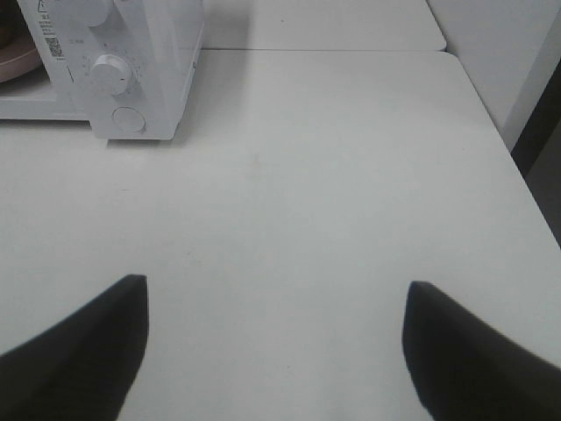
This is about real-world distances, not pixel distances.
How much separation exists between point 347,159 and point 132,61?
26.0 centimetres

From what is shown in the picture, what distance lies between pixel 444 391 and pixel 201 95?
570 millimetres

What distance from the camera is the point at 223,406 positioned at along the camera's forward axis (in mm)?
330

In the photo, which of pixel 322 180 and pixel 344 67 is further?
pixel 344 67

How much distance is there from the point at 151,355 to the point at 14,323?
0.422ft

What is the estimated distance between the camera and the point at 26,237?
17.57 inches

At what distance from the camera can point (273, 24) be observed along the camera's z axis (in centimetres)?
75.5

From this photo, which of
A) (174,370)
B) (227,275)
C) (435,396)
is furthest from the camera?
(227,275)

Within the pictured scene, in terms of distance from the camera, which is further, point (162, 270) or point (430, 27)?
point (430, 27)

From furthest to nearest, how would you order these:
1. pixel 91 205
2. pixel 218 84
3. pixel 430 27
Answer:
pixel 430 27 > pixel 218 84 > pixel 91 205

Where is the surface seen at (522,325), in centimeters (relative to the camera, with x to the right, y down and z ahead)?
(20.6, 11.2, 37.5)

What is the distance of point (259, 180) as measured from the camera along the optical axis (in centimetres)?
49.9

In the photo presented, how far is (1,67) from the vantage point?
0.513m

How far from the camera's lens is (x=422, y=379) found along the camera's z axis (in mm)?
105

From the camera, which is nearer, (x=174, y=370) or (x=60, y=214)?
(x=174, y=370)

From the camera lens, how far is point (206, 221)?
45.7 centimetres

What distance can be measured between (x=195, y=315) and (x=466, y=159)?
35.6 centimetres

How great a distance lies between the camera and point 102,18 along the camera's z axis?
402 millimetres

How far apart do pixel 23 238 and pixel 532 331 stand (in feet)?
1.582

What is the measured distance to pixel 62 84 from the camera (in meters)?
0.472

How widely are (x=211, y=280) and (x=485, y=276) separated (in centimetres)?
25.3

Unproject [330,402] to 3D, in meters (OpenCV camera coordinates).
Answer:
(0.037, 0.156, 0.332)

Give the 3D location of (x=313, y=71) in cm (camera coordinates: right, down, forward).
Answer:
(5.0, -18.3, 65.6)
